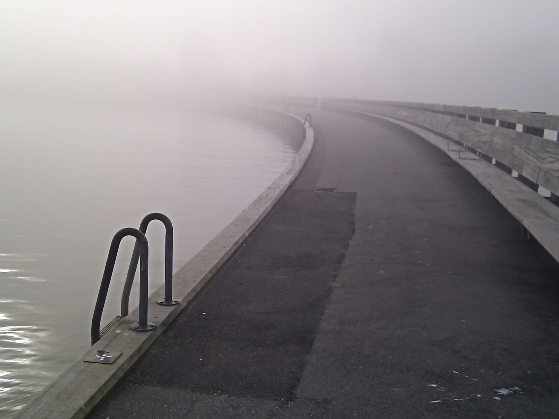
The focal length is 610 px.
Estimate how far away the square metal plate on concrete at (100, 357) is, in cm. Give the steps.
Opposite edges: (84, 360), (120, 352)
Actual span ~ 22.6 cm
Span in pixels = sqrt((120 - 84)**2 + (360 - 352)**2) = 37 px
Distance from the camera = focal length * actual span / span in pixels = 610 * 22.6 / 37 = 372.6 cm
